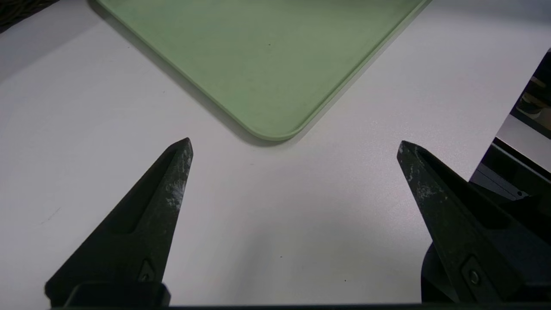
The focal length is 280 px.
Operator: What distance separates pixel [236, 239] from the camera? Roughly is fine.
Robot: 8 inches
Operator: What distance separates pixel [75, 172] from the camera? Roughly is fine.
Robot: 9 inches
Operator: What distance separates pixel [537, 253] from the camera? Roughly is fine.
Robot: 3 inches
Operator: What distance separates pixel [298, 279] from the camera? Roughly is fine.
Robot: 8 inches
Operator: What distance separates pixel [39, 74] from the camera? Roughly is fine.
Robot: 10 inches
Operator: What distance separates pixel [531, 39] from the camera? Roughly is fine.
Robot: 13 inches
